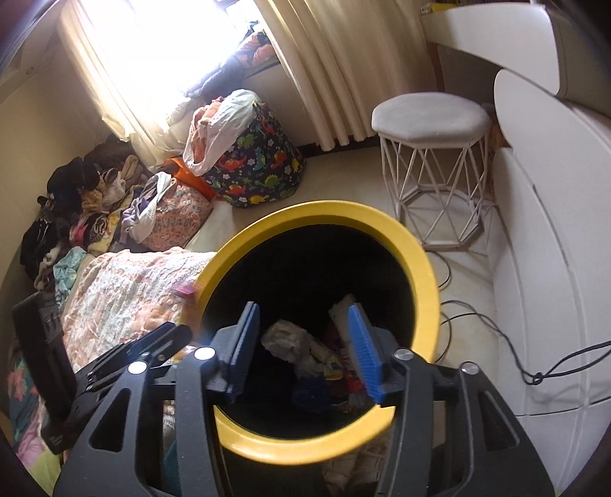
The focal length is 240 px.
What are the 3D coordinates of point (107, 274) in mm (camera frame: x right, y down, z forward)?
(-558, 67, 491)

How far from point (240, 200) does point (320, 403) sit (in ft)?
3.73

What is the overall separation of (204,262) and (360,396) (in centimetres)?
31.7

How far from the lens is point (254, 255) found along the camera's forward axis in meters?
0.30

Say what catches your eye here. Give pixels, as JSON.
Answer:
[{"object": "white foam net", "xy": [344, 306]}]

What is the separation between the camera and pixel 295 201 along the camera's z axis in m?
1.20

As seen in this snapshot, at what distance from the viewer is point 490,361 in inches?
17.27

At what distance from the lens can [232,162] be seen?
101.5 cm

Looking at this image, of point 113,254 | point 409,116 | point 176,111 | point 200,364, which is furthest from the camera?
point 176,111

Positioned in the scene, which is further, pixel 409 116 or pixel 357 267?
pixel 409 116

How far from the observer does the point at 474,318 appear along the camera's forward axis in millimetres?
535

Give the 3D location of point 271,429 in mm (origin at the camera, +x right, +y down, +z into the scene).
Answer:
(-30, 166, 171)

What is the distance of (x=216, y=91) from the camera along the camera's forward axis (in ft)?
3.52

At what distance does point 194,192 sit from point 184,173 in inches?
6.15

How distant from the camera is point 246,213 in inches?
51.85

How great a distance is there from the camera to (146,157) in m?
1.42

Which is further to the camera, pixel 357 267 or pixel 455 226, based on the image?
pixel 455 226
